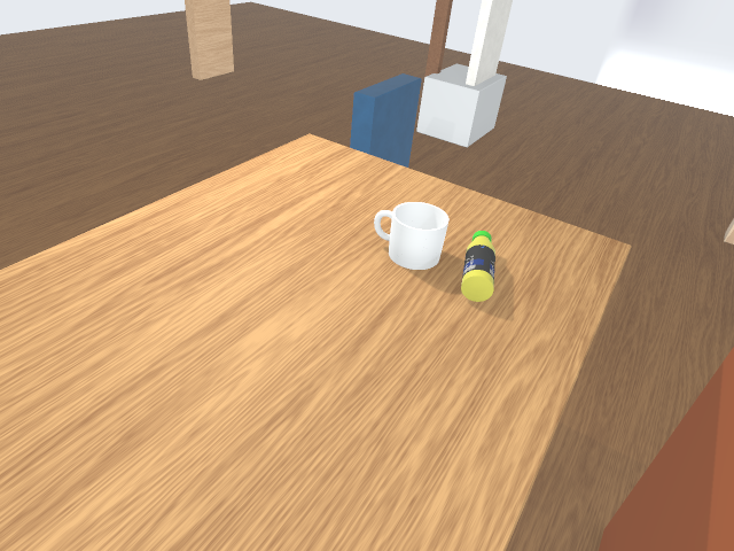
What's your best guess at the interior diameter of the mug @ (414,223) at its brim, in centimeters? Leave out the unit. 7.8
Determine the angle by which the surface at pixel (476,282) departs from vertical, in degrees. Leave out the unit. 1
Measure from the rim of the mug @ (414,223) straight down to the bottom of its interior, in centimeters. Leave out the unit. 6.2
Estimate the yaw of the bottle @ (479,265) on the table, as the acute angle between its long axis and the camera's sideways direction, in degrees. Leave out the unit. 77
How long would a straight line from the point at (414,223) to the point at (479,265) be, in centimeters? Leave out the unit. 14.4
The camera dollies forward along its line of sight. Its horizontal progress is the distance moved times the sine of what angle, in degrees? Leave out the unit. 54
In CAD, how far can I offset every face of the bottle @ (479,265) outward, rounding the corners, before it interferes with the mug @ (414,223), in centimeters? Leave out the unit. 3.6
